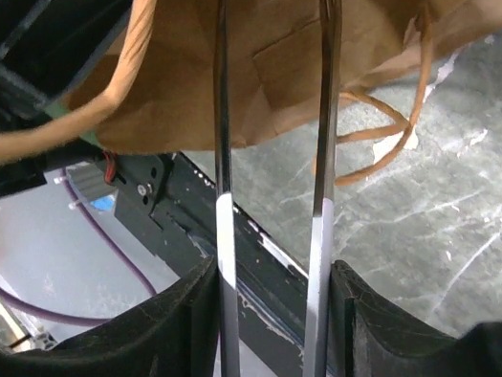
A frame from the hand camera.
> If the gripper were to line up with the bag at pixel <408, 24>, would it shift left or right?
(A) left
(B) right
(B) right
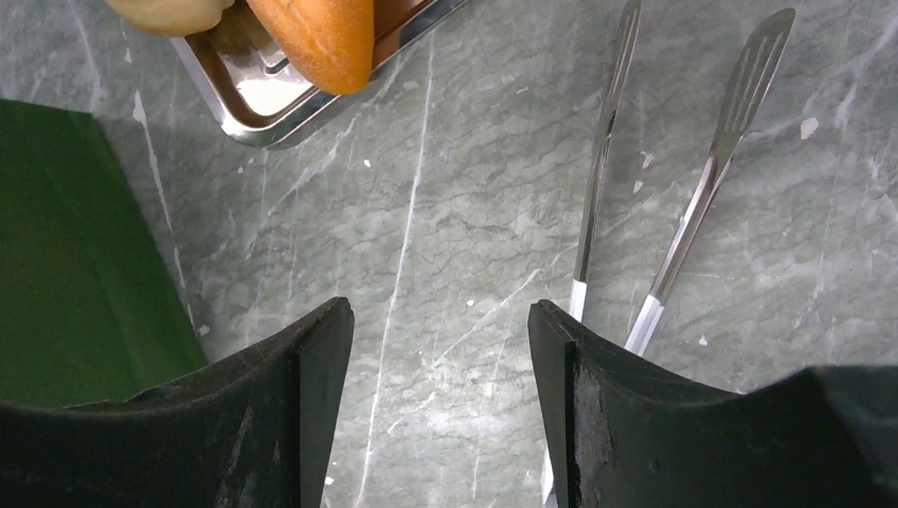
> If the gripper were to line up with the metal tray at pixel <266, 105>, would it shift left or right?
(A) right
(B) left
(B) left
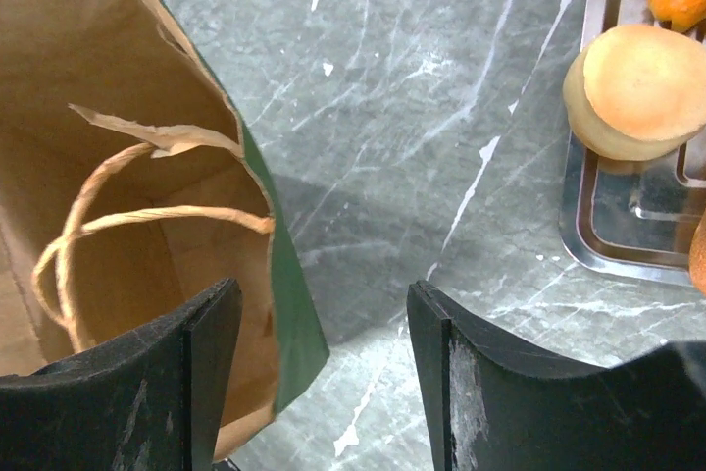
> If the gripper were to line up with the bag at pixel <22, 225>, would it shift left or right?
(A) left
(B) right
(A) left
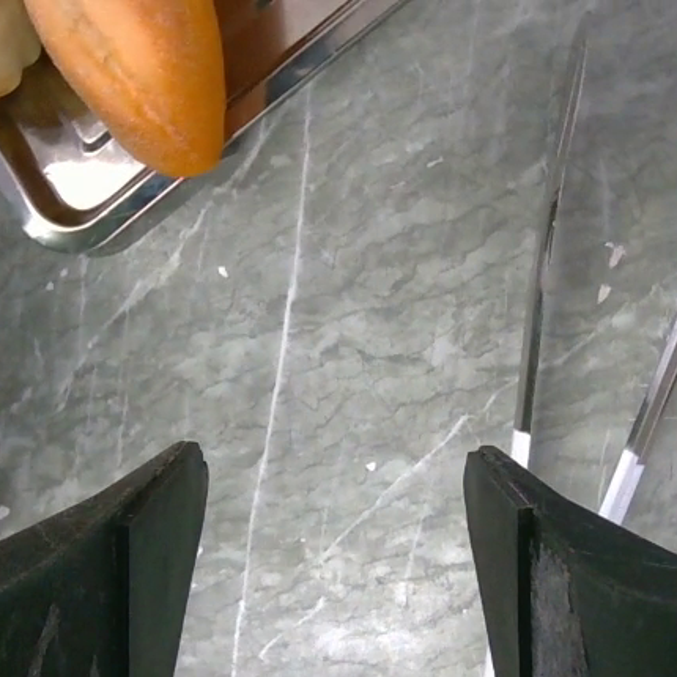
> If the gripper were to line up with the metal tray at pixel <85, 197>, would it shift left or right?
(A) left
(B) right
(A) left
